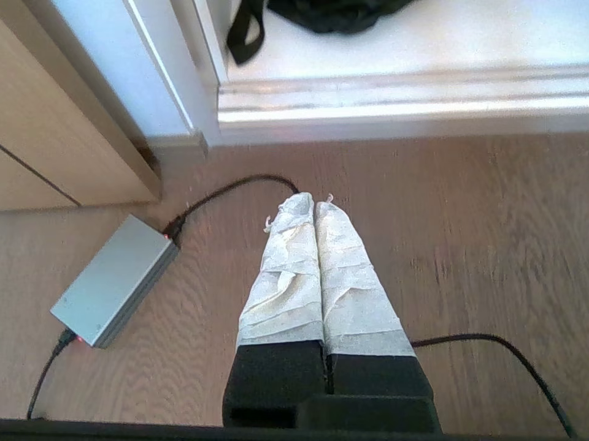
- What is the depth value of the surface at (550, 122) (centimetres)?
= 78.9
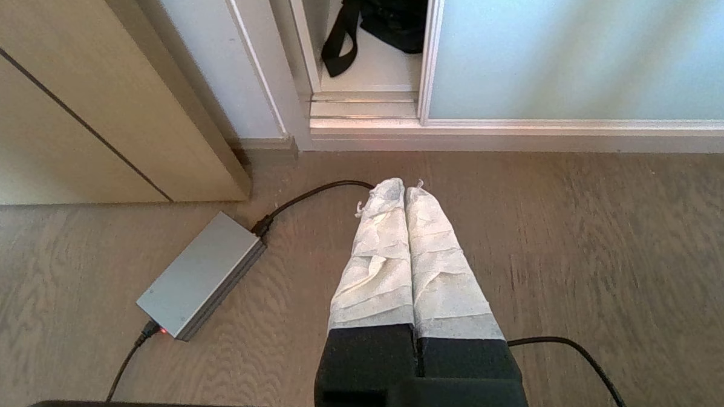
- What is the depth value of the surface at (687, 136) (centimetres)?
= 77.7
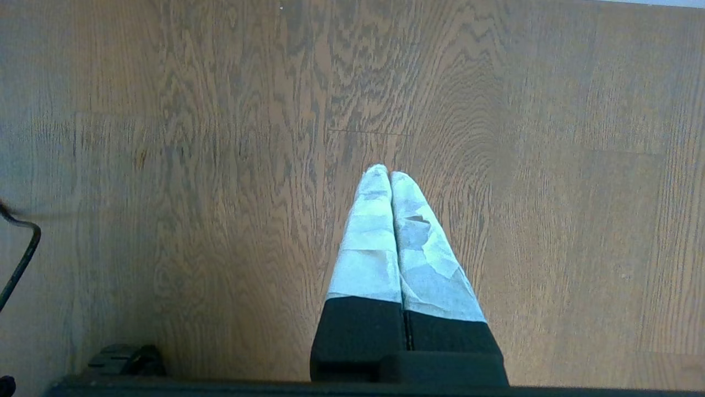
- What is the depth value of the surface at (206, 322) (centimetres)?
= 58.7
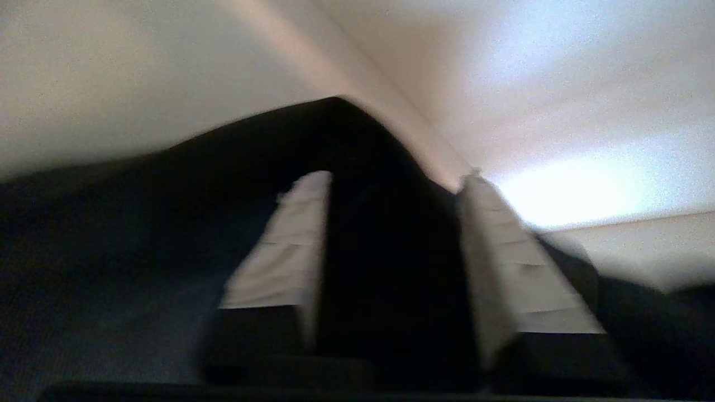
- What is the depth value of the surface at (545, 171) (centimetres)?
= 60.3
